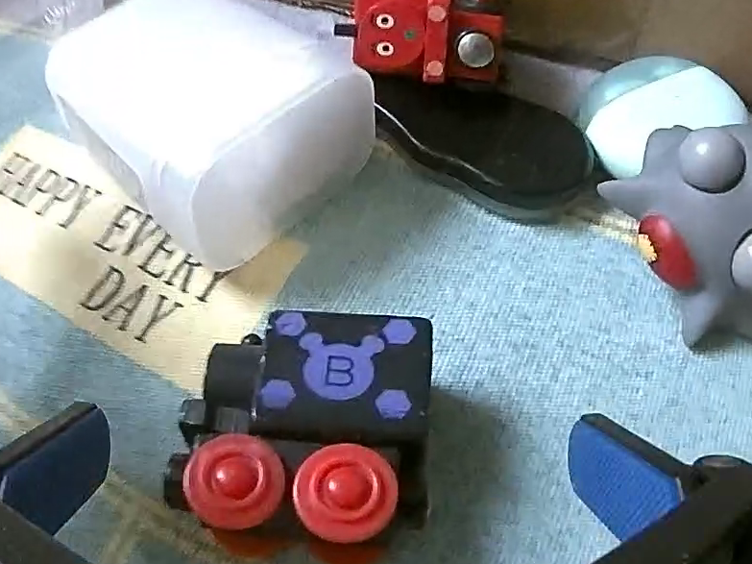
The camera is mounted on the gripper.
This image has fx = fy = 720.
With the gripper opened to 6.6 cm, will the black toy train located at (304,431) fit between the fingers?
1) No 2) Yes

2

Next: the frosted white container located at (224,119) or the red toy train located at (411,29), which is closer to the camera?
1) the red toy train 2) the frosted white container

2

